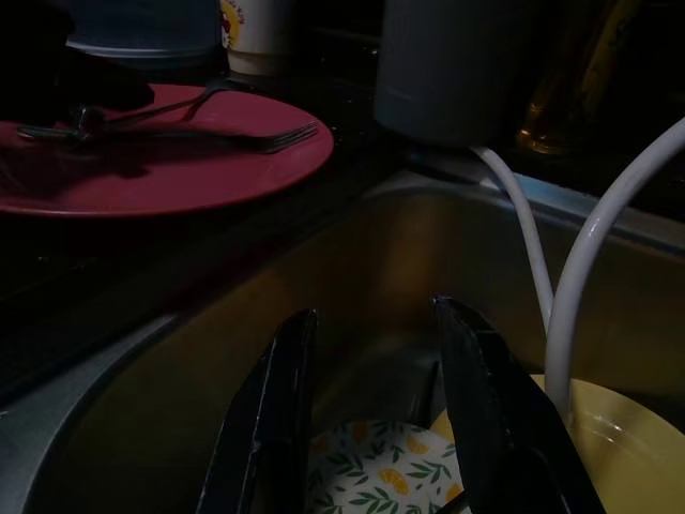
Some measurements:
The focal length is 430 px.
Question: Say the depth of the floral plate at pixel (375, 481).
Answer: Approx. 305mm

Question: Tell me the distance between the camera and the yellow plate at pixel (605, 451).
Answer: Approx. 311mm

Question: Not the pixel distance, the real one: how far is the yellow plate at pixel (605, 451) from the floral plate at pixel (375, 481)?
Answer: Approx. 169mm

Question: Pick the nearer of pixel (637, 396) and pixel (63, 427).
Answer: Pixel (63, 427)

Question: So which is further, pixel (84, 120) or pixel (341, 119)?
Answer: Pixel (341, 119)

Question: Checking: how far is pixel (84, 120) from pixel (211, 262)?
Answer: Approx. 109mm

